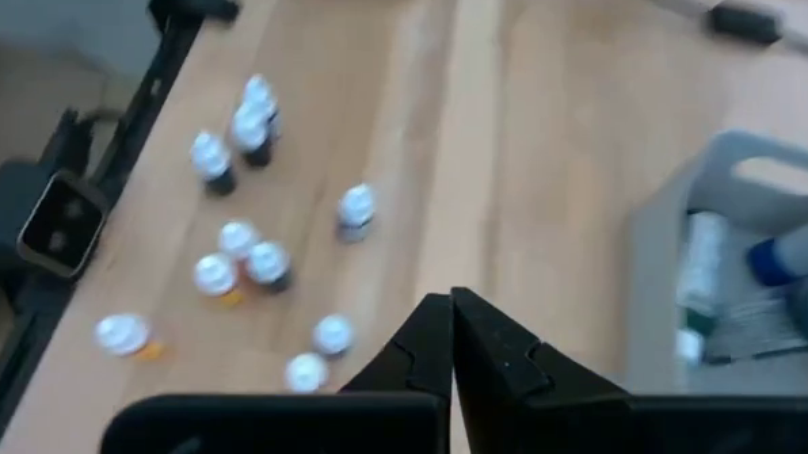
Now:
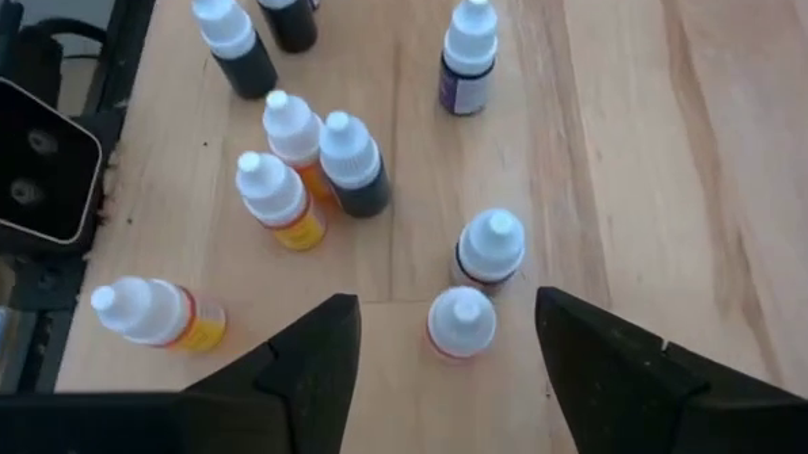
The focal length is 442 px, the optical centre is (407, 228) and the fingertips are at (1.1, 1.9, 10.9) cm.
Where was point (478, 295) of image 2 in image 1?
[313, 362]
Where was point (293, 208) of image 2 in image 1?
[225, 287]
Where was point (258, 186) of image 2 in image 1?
[207, 275]
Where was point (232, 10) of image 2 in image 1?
[216, 154]
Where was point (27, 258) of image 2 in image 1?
[35, 280]
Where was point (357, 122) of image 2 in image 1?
[274, 252]
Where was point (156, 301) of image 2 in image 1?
[133, 330]
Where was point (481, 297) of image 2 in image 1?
[315, 364]
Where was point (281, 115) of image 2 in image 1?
[231, 236]
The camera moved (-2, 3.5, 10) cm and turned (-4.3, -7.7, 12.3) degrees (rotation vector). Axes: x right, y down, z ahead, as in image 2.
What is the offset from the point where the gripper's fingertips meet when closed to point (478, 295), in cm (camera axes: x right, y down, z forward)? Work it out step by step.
Match in image 1: (313, 362)
Lens distortion: small
Corrected for the turn = (313, 362) rotated by (4.3, 7.7, -12.3) degrees = (401, 335)
Shift in x = 401 − 478 = -77 px
Pixels from centre = 401 − 407 = -6 px
Depth = (focal length × move right − pixels from centre × move ahead) / shift = (442 × (-2) − (-6) × 10) / (-77) = (-884 − (-60)) / (-77) = -824 / (-77) = 10.7 cm
Right of the camera = (x − centre x) × depth / focal length = (478 − 407) × 10.7 / 442 = 1.7 cm
Down from the camera = (y − centre y) × depth / focal length = (295 − 228) × 10.7 / 442 = 1.6 cm
Offset = (right, down, depth) − fingertips = (1.7, 1.6, 10.7) − (1.1, 1.9, 10.9) = (0.6, -0.3, -0.2) cm
Between the fingers? yes
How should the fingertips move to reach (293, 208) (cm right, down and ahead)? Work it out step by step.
Match in image 1: (225, 287)
Lens distortion: small
Corrected for the turn = (225, 287) rotated by (4.3, 7.7, -12.3) degrees = (304, 281)
Shift in y = 281 − 208 = 73 px
Pixels from centre = 281 − 228 = 53 px
Depth = (focal length × move down − pixels from centre × move ahead) / shift = (442 × 3.5 − 53 × 10) / 73 = (1547 − 530) / 73 = 1017 / 73 = 13.9 cm
Right of the camera = (x − centre x) × depth / focal length = (293 − 407) × 13.9 / 442 = -3.6 cm
Down from the camera = (y − centre y) × depth / focal length = (208 − 228) × 13.9 / 442 = -0.6 cm
Offset = (right, down, depth) − fingertips = (-3.6, -0.6, 13.9) − (1.1, 1.9, 10.9) = (-4.7, -2.5, 3.0) cm
Between the fingers? no
